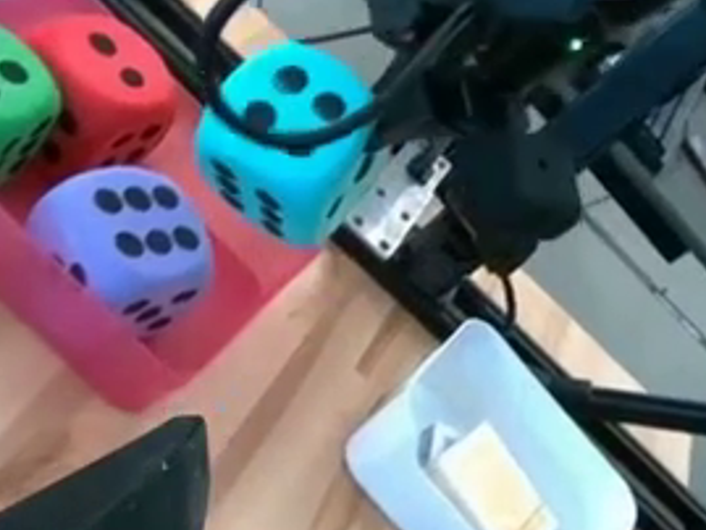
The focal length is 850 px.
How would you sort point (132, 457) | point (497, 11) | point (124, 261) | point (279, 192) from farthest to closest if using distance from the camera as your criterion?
point (124, 261) > point (279, 192) > point (497, 11) > point (132, 457)

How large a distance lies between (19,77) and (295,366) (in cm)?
25.8

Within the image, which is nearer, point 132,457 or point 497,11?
point 132,457

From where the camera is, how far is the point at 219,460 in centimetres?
52.7

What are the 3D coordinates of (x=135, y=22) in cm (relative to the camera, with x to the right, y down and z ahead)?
(-17.0, -19.0, 68.6)

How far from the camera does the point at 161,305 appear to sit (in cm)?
49.9

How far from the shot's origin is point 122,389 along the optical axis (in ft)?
1.614

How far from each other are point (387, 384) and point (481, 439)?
9.7 cm

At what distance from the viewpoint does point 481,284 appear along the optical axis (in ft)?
2.547

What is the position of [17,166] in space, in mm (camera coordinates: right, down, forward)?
(-205, -60, 534)

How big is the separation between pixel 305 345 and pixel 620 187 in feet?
1.913

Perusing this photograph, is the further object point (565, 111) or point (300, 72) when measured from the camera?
point (565, 111)

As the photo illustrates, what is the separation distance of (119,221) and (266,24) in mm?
415

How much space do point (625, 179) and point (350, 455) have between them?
0.619 meters

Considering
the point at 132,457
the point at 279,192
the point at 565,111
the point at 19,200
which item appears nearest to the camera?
the point at 132,457

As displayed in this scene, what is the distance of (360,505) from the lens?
57.2 centimetres

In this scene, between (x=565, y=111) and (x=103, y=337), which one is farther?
(x=565, y=111)

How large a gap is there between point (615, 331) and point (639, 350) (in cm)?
11.0

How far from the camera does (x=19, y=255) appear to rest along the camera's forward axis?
46.8cm

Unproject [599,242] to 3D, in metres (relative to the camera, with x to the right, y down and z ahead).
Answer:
(0.858, -0.075, 2.915)

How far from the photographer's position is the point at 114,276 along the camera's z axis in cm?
46.3

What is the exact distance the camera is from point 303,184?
1.402 feet

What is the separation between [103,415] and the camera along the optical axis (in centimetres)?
49.8
